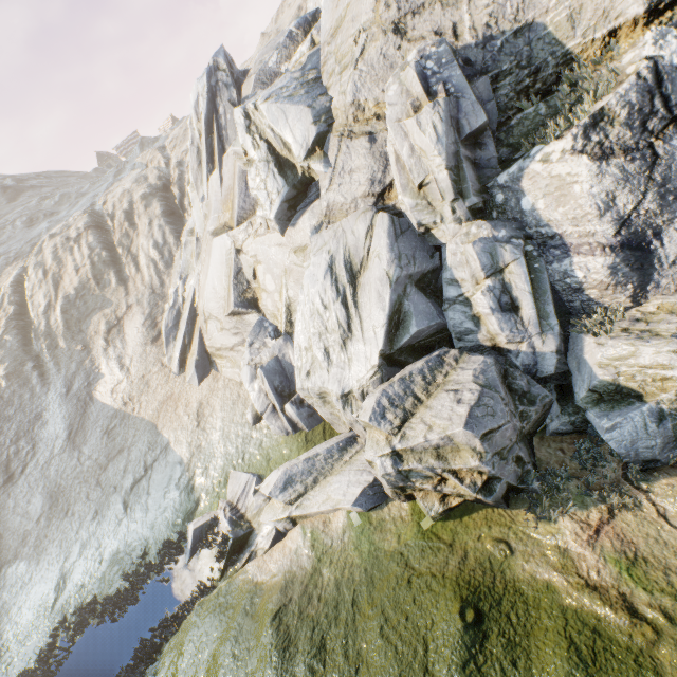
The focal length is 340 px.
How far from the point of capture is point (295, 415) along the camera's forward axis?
41.3 feet

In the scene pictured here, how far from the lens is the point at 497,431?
604 centimetres

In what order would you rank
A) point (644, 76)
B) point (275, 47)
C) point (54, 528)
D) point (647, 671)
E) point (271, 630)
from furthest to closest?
point (54, 528), point (275, 47), point (271, 630), point (644, 76), point (647, 671)

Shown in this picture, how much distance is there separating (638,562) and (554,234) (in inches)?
239

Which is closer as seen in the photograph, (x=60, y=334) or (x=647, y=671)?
(x=647, y=671)

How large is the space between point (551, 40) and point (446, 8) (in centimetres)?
297

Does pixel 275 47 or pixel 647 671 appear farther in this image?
pixel 275 47

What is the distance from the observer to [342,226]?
1118 cm

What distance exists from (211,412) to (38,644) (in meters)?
10.4

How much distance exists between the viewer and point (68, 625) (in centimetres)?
1303

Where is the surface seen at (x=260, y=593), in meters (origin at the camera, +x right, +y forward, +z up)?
(-1.99, 8.68, -6.55)

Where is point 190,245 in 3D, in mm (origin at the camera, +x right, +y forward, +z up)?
(-10013, 22969, 6281)

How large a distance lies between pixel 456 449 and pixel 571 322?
3.69 m

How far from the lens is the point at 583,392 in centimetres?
668

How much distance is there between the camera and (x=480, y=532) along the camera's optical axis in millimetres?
6746

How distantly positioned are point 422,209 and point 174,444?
1554 cm

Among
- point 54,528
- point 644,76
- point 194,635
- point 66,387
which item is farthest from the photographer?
point 66,387

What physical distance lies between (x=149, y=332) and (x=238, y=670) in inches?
810

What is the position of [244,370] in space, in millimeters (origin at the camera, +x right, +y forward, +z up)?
(-4159, 15039, -1433)

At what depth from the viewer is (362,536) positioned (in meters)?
8.09

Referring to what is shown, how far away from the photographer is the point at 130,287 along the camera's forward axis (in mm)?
26688

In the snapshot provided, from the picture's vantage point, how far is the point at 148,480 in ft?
52.6

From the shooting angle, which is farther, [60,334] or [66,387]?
[60,334]
